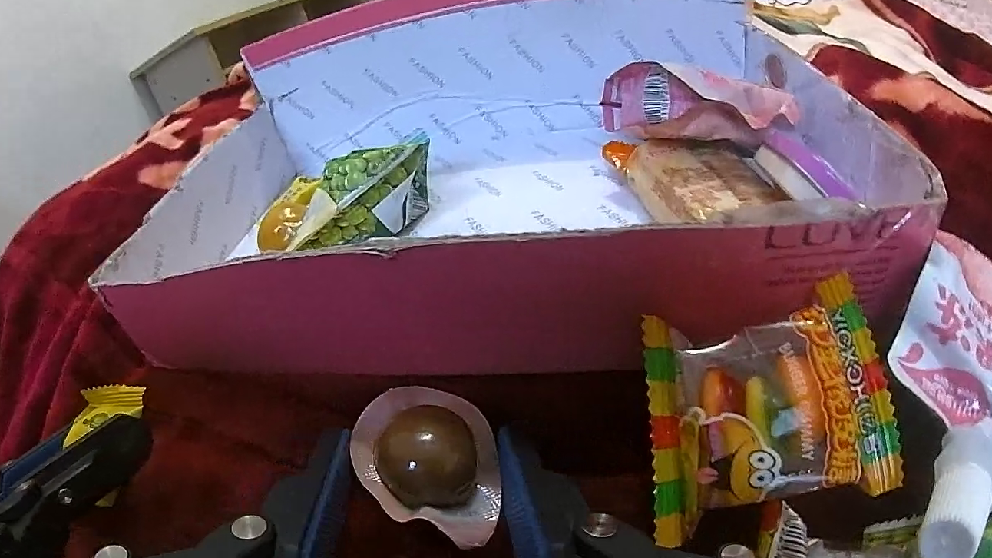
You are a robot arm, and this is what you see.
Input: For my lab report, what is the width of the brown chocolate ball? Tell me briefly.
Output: 24 millimeters or so.
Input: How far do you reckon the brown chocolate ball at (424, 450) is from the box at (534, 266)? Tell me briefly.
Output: ~48 millimeters
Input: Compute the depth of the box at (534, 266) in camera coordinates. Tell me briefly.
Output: The depth is 96 millimeters.
